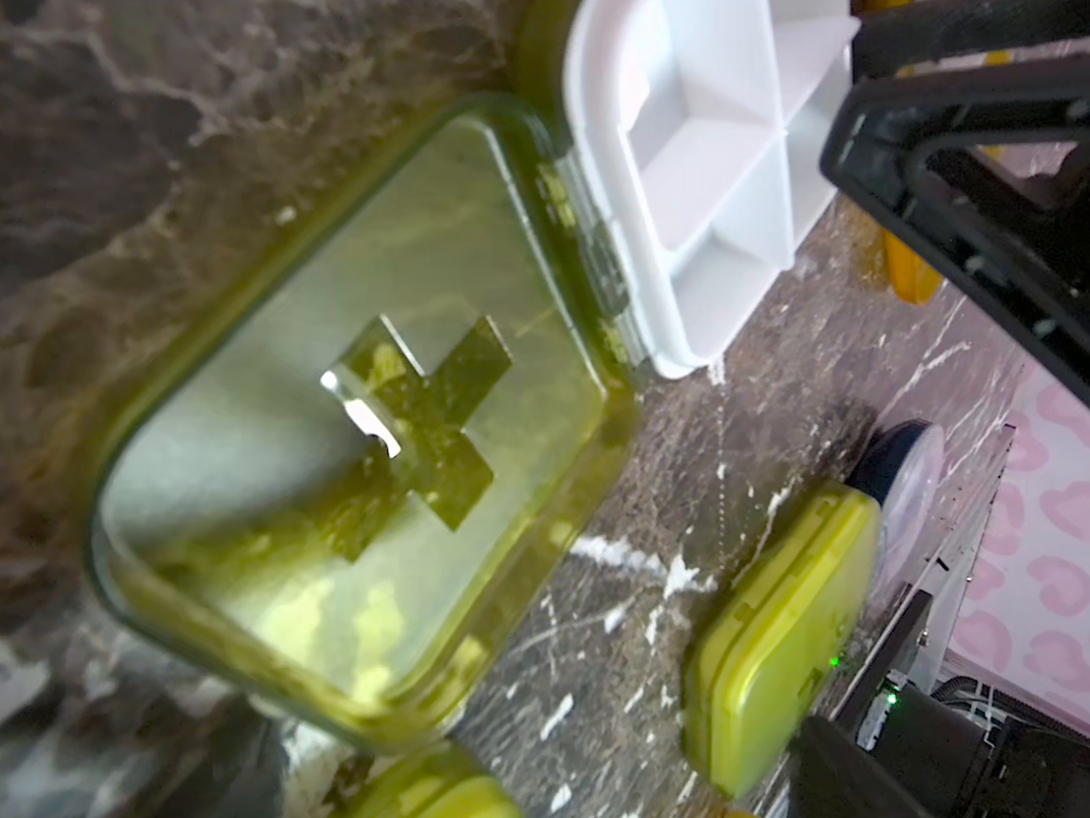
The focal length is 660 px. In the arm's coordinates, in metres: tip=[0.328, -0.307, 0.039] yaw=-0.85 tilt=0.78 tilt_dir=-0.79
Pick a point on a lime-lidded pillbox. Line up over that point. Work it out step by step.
Lime-lidded pillbox: pixel (762, 661)
Going straight down, the gripper lands at: (422, 643)
Error right in the picture ≈ 0.104 m
Error up in the picture ≈ -0.068 m
Picture right, in the arm's axes = (cos(yaw), sin(yaw)) = (cos(-0.85), sin(-0.85)) = (0.660, -0.751)
Picture up, in the arm's axes = (-sin(yaw), cos(yaw)) = (0.751, 0.660)
Move = error right · picture right + error up · picture up = 0.104 · (0.660, -0.751) + (-0.068) · (0.751, 0.660) = (0.018, -0.123) m
Goal = tip + move = (0.328, -0.307) + (0.018, -0.123) = (0.346, -0.430) m
Length of the move = √(0.018² + (-0.123)²) = 0.124 m
Lined up already (within 0.02 m)? 0.124 ≥ 0.02, so no
